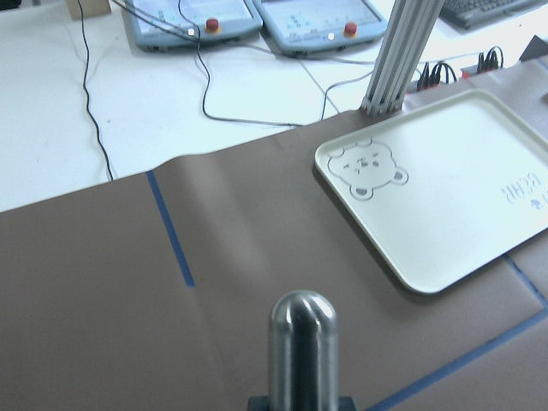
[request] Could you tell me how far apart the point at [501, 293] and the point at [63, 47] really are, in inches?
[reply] ~37.1 in
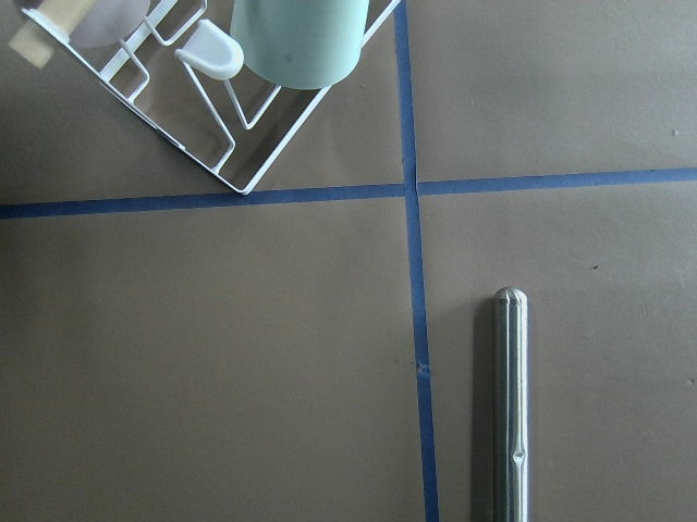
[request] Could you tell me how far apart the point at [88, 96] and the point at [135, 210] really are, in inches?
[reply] ~3.5 in
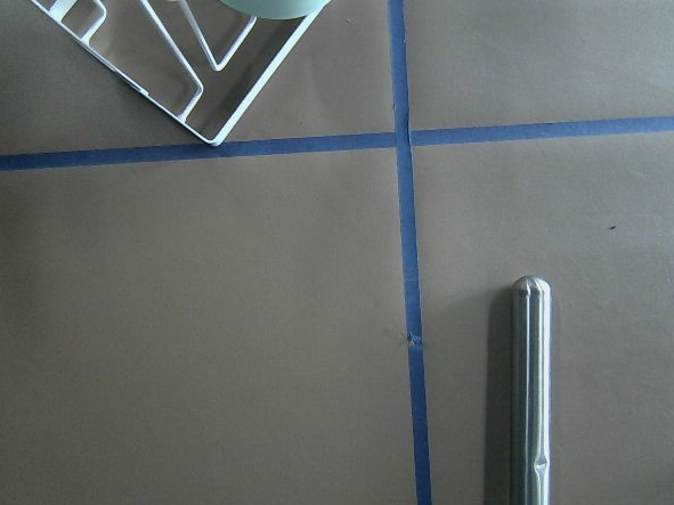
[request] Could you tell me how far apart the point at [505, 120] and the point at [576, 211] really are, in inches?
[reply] ~3.0 in
